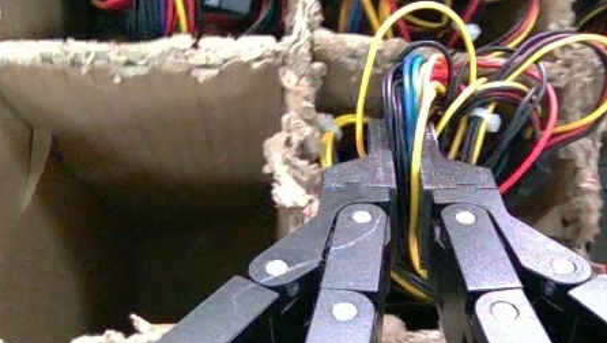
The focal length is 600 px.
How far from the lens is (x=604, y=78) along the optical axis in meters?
0.18

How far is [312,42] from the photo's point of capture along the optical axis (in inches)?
6.97

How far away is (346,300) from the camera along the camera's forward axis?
0.09 meters

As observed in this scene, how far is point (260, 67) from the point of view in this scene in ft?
0.57

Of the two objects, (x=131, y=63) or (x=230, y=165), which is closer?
(x=131, y=63)

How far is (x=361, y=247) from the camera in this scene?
103 mm

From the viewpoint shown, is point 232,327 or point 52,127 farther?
point 52,127

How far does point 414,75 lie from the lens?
14.8 centimetres

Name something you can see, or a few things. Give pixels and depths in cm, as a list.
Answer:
- torn cardboard divider box (142,82): 17.9 cm

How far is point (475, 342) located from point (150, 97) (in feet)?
0.43

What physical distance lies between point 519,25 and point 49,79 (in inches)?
5.91

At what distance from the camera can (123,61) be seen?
17.2 centimetres

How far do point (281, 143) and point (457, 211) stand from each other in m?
0.07

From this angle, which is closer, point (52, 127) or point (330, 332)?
point (330, 332)

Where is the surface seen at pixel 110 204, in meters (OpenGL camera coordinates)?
(-0.085, -0.014, -0.274)

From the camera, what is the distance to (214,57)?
0.17 meters

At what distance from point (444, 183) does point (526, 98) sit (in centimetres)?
5.0

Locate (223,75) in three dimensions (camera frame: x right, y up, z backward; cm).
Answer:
(-2.3, 2.9, -17.8)
